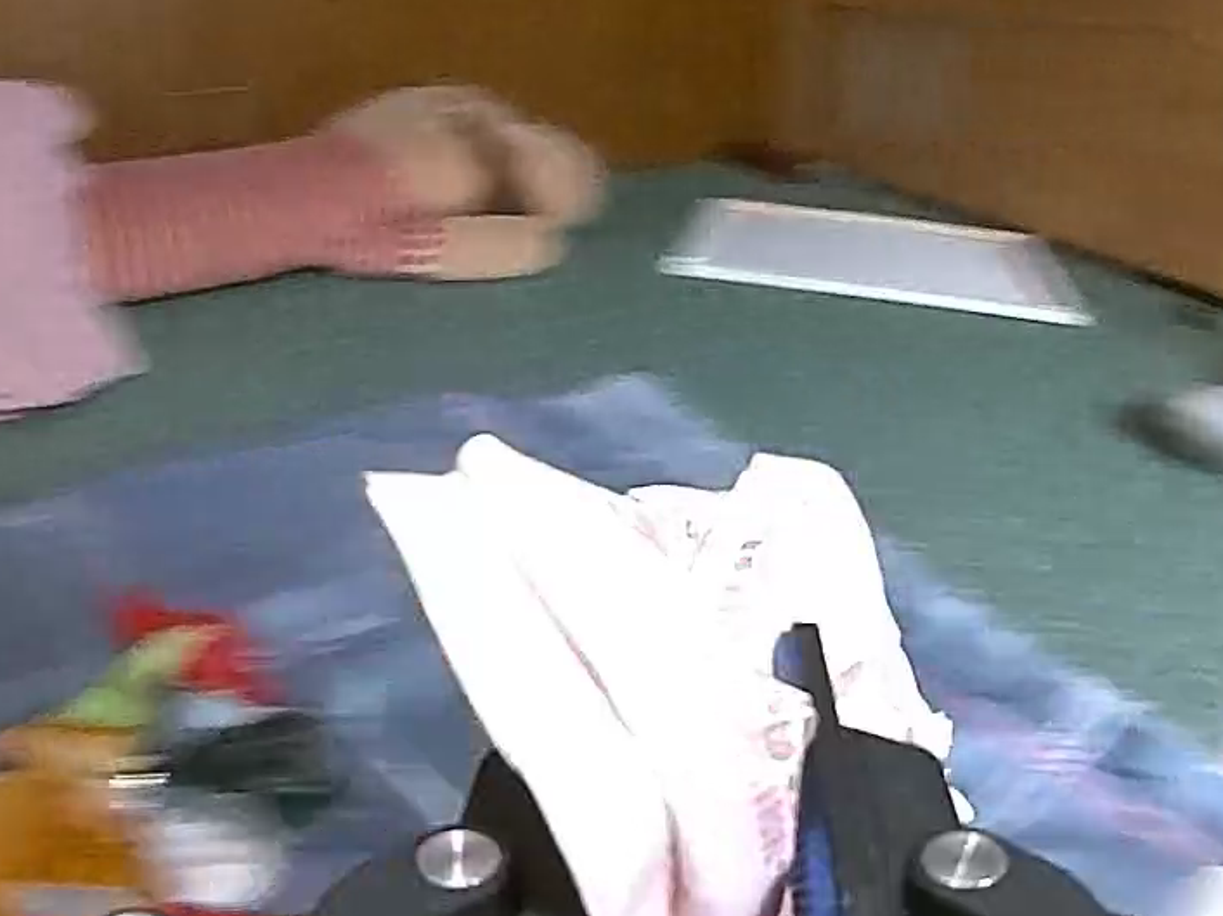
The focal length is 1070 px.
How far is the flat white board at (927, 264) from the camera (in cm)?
144.6
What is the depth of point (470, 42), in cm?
155.6
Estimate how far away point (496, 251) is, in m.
1.198
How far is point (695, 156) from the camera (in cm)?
190.6
